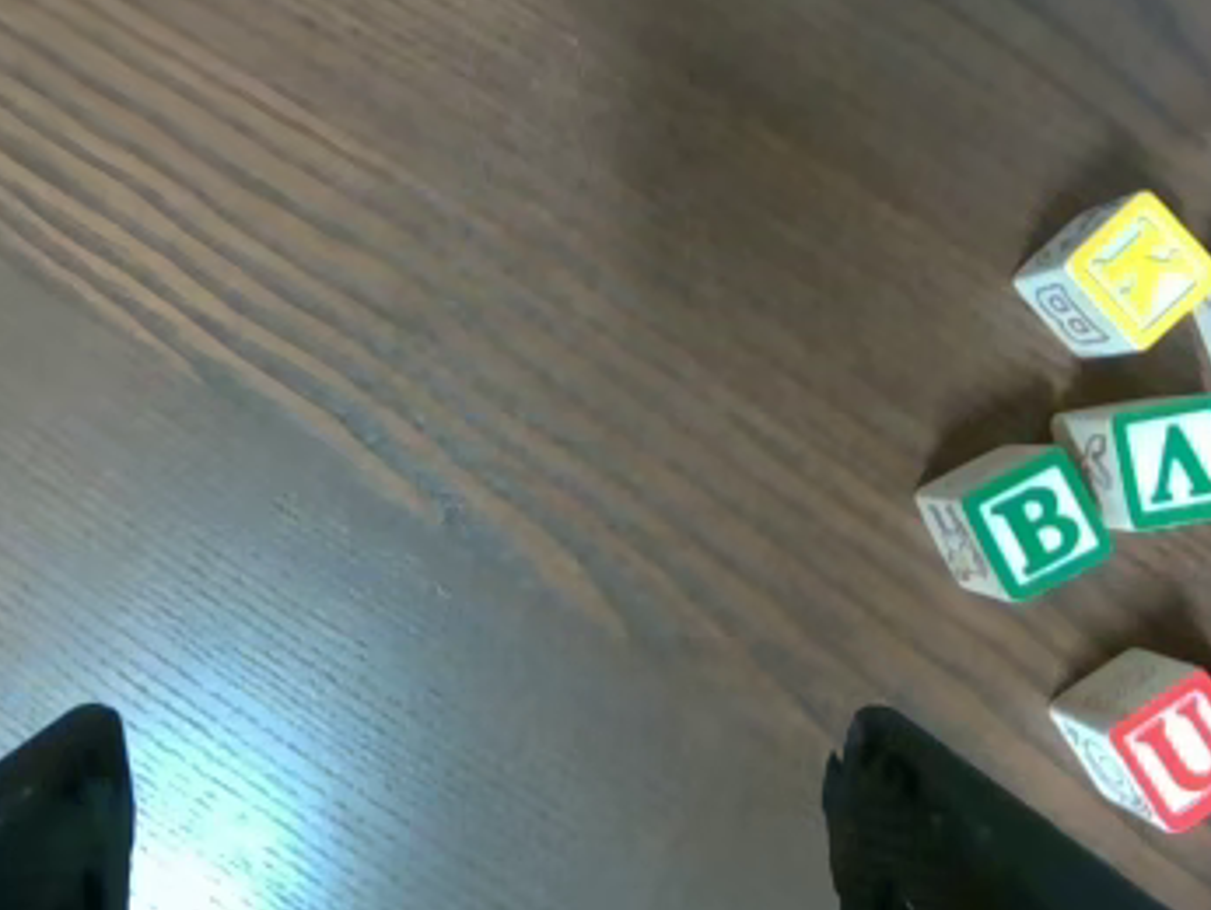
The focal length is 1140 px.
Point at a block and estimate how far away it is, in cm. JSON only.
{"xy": [1013, 523], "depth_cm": 28.0}
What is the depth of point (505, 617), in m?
0.31
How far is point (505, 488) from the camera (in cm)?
31.2
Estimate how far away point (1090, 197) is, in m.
0.32
